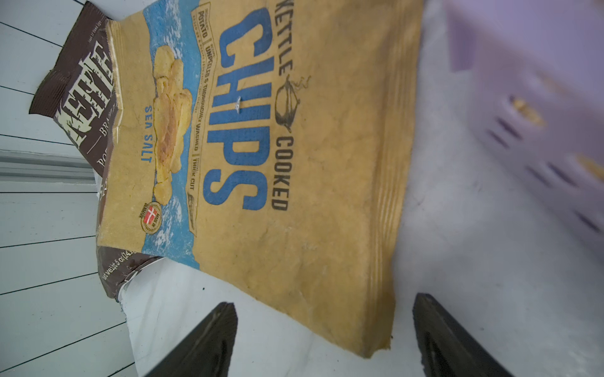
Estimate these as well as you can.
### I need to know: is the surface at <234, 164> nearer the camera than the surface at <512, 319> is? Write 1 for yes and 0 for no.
0

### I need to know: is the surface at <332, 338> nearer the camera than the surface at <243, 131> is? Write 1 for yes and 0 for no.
1

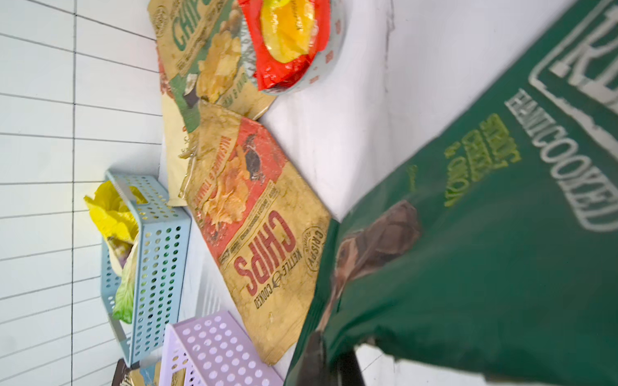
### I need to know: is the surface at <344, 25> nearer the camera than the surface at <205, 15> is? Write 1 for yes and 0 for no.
1

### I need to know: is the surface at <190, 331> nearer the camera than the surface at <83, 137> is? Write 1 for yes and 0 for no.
1

